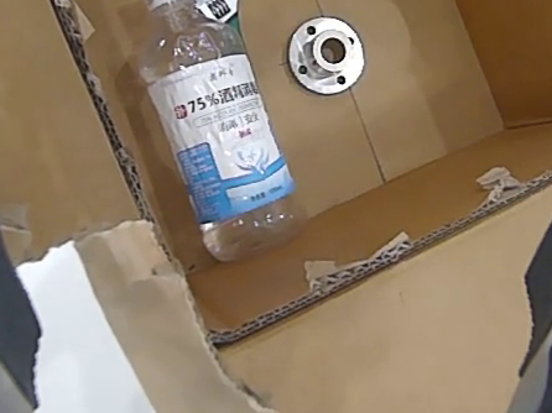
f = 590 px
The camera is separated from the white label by 347 millimetres.
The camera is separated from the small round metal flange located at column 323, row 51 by 428 millimetres.
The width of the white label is 59 millimetres.
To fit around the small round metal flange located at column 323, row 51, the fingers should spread 55 millimetres.
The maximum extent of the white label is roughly 90 millimetres.
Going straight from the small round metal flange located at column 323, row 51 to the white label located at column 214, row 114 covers 119 millimetres.
